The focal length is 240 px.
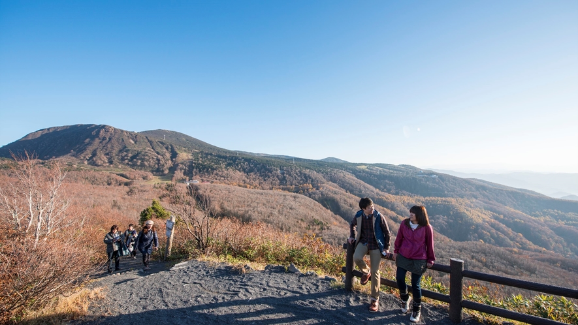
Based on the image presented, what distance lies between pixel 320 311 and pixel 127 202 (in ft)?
113

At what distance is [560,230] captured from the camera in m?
78.3

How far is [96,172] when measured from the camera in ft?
172

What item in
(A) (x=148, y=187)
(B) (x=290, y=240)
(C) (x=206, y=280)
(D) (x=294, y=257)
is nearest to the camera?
(C) (x=206, y=280)

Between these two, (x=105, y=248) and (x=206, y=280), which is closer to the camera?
(x=206, y=280)

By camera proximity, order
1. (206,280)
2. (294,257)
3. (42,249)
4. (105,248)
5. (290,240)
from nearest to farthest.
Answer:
(42,249)
(206,280)
(294,257)
(290,240)
(105,248)

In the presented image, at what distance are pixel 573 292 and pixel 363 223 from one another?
274cm

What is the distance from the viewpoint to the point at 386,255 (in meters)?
4.16

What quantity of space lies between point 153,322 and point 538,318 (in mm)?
5914

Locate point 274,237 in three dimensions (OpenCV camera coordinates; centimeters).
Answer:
(-59, 308, 976)

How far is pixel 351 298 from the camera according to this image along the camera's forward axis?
464cm

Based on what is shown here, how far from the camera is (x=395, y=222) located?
6469 cm

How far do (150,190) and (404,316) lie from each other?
47329 mm

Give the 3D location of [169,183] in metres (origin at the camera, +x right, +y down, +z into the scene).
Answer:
(-25.33, 4.50, 50.66)

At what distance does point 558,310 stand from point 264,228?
9.25 metres

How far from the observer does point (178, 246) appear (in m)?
9.84

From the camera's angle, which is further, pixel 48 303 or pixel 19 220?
pixel 19 220

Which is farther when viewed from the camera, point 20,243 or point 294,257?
point 294,257

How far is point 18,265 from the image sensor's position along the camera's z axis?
166 inches

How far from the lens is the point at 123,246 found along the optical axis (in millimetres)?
8516

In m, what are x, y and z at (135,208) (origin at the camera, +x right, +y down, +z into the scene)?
(-18.63, 5.59, 29.02)

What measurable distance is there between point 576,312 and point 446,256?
122 feet

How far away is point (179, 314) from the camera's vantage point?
443 centimetres
